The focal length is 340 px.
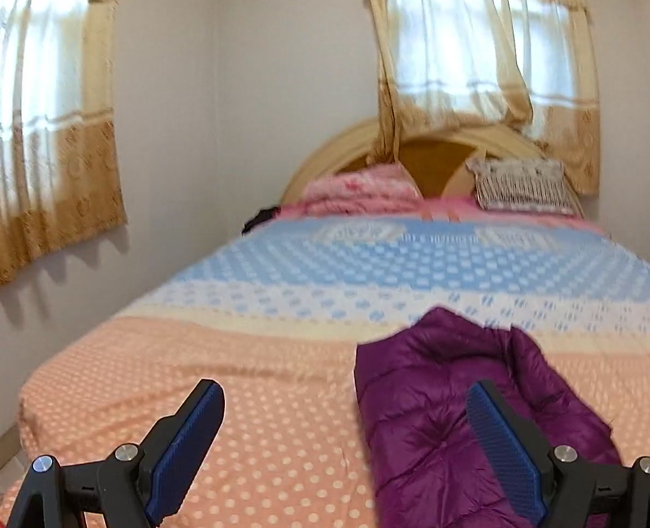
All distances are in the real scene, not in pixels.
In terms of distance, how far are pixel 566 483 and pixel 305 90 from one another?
88.29 inches

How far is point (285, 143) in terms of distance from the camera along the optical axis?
83.19 inches

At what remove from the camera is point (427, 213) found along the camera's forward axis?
4.848 ft

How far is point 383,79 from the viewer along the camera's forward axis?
1.723m

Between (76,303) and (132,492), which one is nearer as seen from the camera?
(132,492)

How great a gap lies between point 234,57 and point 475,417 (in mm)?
2542

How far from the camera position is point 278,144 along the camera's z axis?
6.991ft

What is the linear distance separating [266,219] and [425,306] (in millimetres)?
1536

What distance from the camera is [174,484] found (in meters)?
0.065

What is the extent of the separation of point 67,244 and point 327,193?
4.145 feet

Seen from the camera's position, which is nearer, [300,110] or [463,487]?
[463,487]

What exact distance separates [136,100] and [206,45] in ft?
2.641

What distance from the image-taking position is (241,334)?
590 mm

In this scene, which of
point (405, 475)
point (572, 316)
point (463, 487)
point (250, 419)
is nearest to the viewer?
point (463, 487)

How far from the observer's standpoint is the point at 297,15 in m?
1.781

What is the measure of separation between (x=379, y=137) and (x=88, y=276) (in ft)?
5.717

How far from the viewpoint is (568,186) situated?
61.45 inches

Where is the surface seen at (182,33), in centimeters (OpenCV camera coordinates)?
(-94.4, -151.3, 165.2)

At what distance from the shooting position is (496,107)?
1573 millimetres

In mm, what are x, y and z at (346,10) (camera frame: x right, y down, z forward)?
(106, -1634, 1689)

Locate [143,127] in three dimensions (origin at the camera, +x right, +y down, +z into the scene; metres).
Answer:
(-1.021, -0.779, 1.563)

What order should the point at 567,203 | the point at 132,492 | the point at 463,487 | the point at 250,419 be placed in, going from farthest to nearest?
the point at 567,203 > the point at 250,419 > the point at 463,487 > the point at 132,492
